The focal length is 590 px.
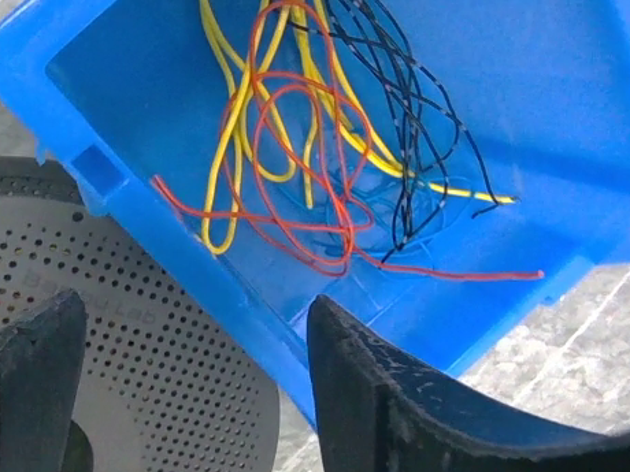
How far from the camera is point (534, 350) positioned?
0.39 meters

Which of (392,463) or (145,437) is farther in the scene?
(145,437)

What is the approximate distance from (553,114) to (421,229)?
0.09 metres

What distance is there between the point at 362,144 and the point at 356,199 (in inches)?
1.43

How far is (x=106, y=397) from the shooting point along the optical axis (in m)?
0.20

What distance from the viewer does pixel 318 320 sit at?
5.05 inches

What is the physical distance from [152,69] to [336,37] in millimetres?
77

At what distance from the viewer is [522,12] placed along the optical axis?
0.685 feet

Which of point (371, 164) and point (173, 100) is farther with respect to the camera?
point (371, 164)

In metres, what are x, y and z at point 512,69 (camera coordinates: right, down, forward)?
(0.072, -0.062, 0.234)

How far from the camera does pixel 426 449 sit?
0.216 ft

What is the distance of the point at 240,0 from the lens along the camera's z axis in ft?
0.78

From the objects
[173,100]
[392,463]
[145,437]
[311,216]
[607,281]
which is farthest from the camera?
[607,281]

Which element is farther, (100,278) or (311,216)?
(311,216)

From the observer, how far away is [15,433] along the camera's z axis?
9.0cm

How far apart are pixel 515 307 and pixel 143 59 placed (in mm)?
197

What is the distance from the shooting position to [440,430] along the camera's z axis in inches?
2.68

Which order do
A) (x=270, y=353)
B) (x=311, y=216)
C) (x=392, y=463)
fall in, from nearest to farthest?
1. (x=392, y=463)
2. (x=270, y=353)
3. (x=311, y=216)

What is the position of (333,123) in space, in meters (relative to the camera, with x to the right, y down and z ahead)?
(0.007, -0.051, 0.271)

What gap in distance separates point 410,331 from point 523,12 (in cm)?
15.6

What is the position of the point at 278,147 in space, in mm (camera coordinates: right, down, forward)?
(-17, -40, 265)

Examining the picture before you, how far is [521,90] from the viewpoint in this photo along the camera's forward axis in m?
0.24

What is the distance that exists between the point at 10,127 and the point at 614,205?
0.24 meters
